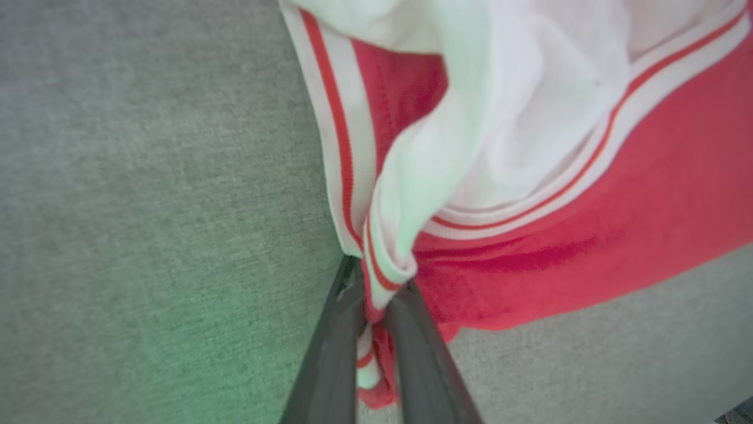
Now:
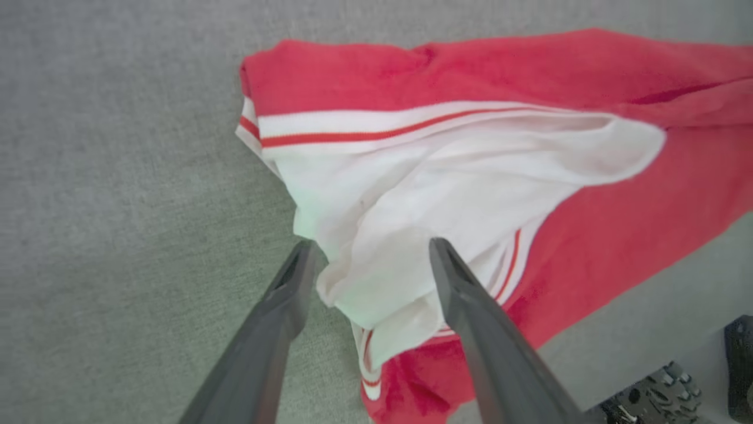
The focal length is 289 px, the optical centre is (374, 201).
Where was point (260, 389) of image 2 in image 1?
on the gripper
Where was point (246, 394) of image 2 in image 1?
on the gripper
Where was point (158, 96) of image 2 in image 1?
[167, 162]
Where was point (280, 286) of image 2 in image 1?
on the gripper
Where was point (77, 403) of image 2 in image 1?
out of view
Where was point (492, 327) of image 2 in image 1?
on the gripper
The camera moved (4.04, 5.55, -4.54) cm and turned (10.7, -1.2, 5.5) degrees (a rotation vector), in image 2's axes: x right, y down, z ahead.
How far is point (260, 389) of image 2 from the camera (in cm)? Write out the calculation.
In image 1: it moves with the camera, so can't triangulate
Depth by eye ≈ 5.8 cm
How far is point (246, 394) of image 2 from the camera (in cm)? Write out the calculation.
In image 1: it moves with the camera, so can't triangulate
Depth by eye ≈ 5.6 cm
